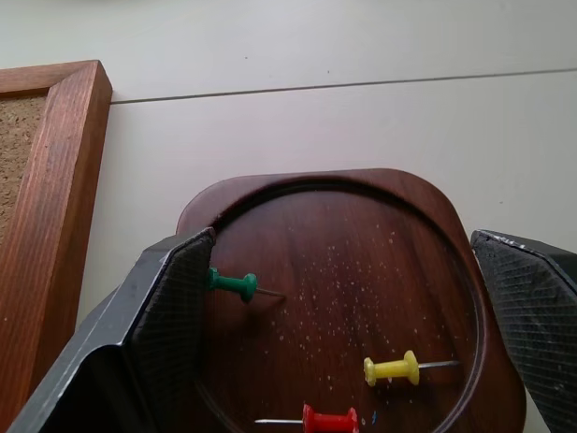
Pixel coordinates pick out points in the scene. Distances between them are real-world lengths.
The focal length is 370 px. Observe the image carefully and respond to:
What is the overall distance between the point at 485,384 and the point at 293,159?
0.10 meters

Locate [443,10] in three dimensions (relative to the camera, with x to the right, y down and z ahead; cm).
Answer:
(9.7, -12.8, 22.8)

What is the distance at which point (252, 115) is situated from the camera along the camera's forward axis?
0.17 metres

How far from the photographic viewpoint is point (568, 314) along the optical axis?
66mm

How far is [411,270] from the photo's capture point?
119mm

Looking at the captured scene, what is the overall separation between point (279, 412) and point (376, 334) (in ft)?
0.12

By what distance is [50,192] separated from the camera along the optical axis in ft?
0.41

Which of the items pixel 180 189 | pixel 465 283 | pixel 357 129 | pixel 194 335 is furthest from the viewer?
pixel 357 129

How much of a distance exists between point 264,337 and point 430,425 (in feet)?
0.17

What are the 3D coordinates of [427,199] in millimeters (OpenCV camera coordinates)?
(49, -6, 129)

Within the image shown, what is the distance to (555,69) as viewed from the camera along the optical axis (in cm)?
19.6

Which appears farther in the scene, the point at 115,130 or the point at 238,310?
the point at 115,130

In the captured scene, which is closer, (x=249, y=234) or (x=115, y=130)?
(x=249, y=234)

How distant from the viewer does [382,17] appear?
222mm

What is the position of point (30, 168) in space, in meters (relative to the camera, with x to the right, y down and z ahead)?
(-0.094, -0.017, 0.129)

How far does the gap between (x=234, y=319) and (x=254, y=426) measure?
3.0 cm

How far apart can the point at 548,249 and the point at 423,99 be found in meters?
0.12

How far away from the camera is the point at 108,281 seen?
0.12 metres

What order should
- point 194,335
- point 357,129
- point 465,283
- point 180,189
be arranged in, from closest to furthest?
point 194,335 → point 465,283 → point 180,189 → point 357,129

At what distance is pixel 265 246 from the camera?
124 millimetres

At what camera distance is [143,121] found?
0.17 m

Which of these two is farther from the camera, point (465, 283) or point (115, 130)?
point (115, 130)

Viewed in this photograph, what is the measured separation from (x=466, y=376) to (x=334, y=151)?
0.10 meters
